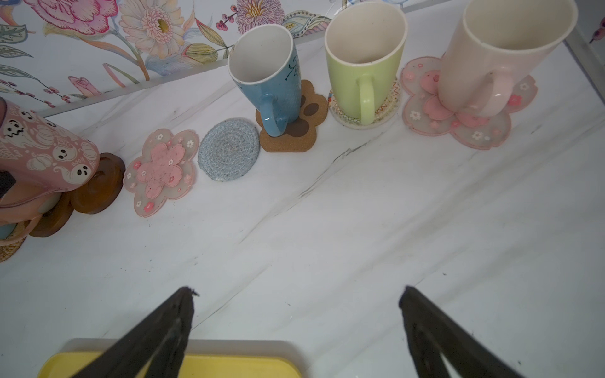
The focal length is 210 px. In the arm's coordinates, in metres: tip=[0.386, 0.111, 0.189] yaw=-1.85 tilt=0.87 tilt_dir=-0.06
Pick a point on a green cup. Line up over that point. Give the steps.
Green cup: pixel (363, 65)
Going straight down, the gripper lands at: (328, 278)
Error right in the picture ≈ 0.055 m
Error up in the picture ≈ 0.183 m
Picture right, in the arm's axes = (cos(yaw), sin(yaw)) = (cos(-1.85), sin(-1.85)) = (-0.276, -0.961)
Picture up, in the arm's axes = (-sin(yaw), cos(yaw)) = (0.961, -0.276)
Move = error right * picture right + error up * picture up = 0.055 * (-0.276, -0.961) + 0.183 * (0.961, -0.276) = (0.161, -0.103) m
Target = tip + move = (0.386, 0.111) + (0.161, -0.103) = (0.547, 0.008) m
Length of the move = sqrt(0.161^2 + (-0.103)^2) = 0.191 m
Lined up before moving (within 0.02 m)? 0.191 >= 0.02, so no
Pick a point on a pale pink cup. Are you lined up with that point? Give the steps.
Pale pink cup: pixel (497, 55)
Going straight down, the gripper lands at: (328, 278)
Error right in the picture ≈ 0.166 m
Error up in the picture ≈ 0.172 m
Picture right, in the arm's axes = (cos(yaw), sin(yaw)) = (cos(-1.85), sin(-1.85)) = (-0.276, -0.961)
Picture up, in the arm's axes = (-sin(yaw), cos(yaw)) = (0.961, -0.276)
Move = error right * picture right + error up * picture up = 0.166 * (-0.276, -0.961) + 0.172 * (0.961, -0.276) = (0.119, -0.207) m
Target = tip + move = (0.386, 0.111) + (0.119, -0.207) = (0.505, -0.096) m
Length of the move = sqrt(0.119^2 + (-0.207)^2) = 0.239 m
Lined up (within 0.02 m)? 0.239 >= 0.02, so no
